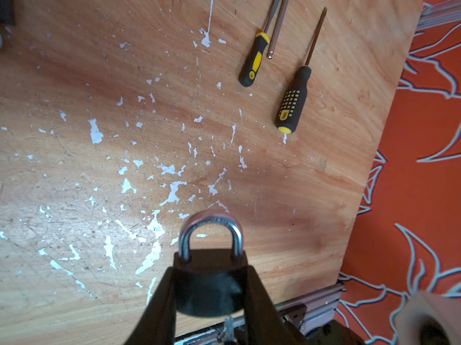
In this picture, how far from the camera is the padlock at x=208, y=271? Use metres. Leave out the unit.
0.079
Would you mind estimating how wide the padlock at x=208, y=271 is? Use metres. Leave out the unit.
0.032
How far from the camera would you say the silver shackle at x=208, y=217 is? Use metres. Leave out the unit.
0.075
